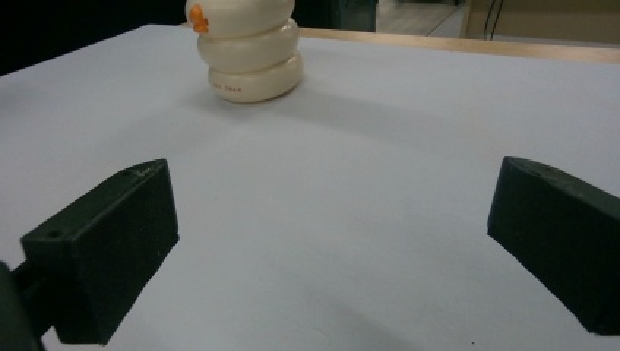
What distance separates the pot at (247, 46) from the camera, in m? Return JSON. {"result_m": 0.286}
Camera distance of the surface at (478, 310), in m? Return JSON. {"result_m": 0.142}
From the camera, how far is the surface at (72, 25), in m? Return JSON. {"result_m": 1.058}
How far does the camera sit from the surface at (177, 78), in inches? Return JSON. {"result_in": 16.1}
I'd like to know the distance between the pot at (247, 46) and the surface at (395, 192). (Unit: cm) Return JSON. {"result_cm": 18.7}
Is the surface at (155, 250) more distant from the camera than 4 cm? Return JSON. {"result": true}
